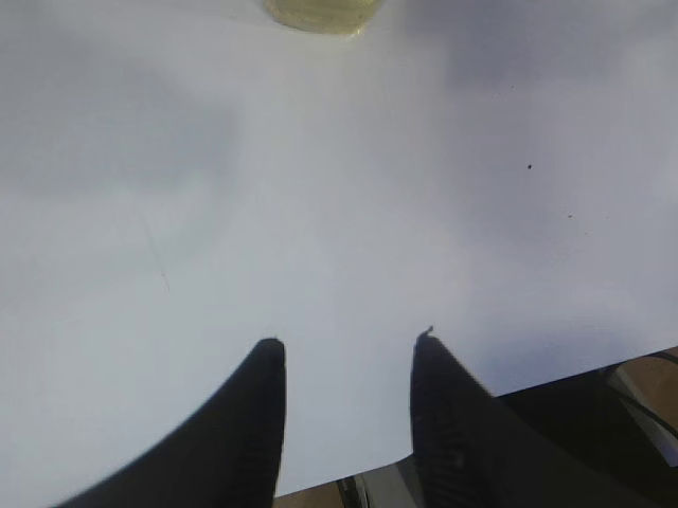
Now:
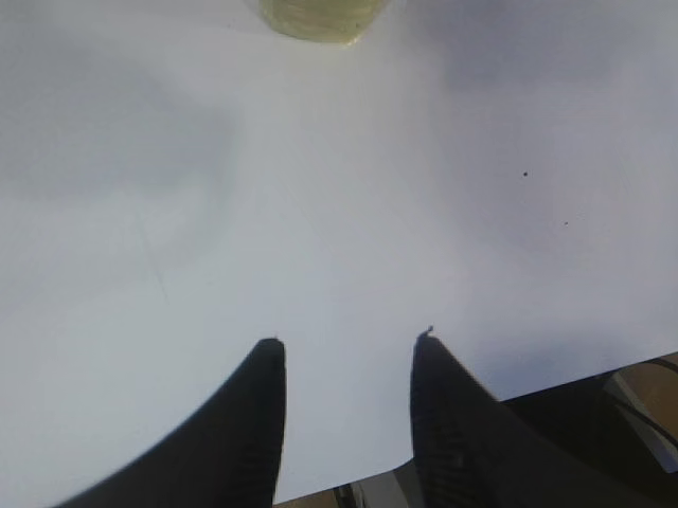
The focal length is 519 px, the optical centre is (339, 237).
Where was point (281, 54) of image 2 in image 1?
[283, 46]
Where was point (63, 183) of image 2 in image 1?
[64, 177]
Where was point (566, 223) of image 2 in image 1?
[570, 217]
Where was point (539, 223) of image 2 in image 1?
[543, 217]
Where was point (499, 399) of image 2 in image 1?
[502, 393]
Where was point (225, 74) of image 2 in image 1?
[226, 66]
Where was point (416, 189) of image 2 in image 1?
[420, 183]
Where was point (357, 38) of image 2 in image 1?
[360, 30]
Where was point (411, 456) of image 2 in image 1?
[412, 452]
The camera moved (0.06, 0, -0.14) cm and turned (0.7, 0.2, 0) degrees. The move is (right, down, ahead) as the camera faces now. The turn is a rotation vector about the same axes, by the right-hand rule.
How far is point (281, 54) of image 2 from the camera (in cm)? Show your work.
Same point in image 1: (283, 46)
Lens distortion: small
Without the rotation = (283, 46) rotated by (-0.7, -0.2, 0) degrees = (281, 53)
Shift in y = 53 - 54 = -1 px, too small to triangulate
Depth: about 28.8 cm
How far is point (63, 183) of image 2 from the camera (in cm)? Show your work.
Same point in image 1: (64, 177)
Lens distortion: small
Without the rotation = (64, 177) rotated by (-0.7, -0.2, 0) degrees = (62, 183)
Shift in x = 62 - 63 = -1 px, too small to triangulate
Depth: about 28.3 cm
